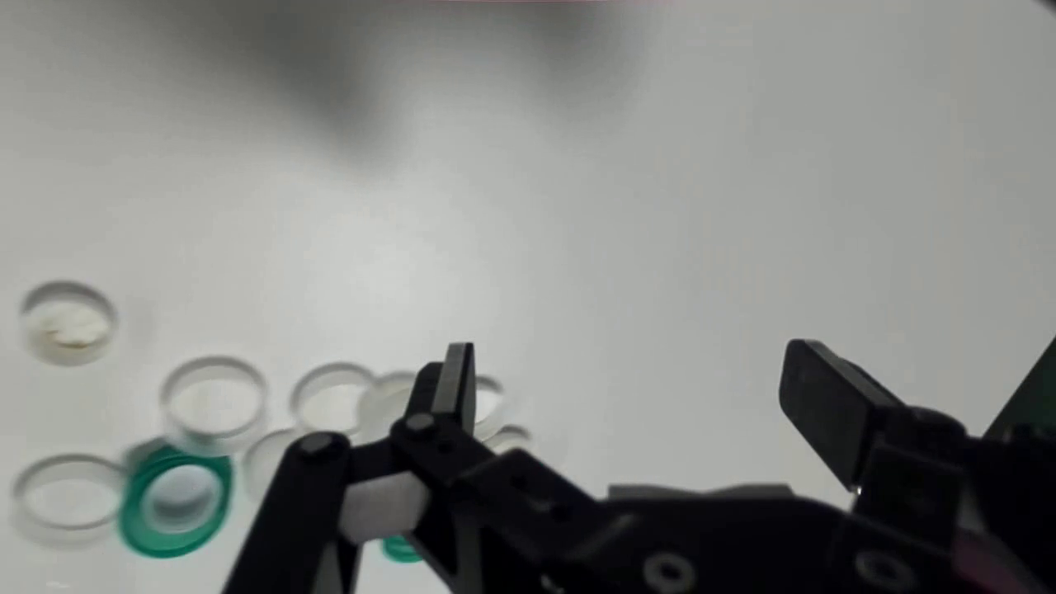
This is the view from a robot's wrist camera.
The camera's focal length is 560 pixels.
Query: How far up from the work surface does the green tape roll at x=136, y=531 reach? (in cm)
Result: 2.5 centimetres
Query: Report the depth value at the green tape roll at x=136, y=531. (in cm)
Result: 23.4 centimetres
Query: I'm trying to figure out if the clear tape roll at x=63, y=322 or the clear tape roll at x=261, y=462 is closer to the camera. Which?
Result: The clear tape roll at x=63, y=322
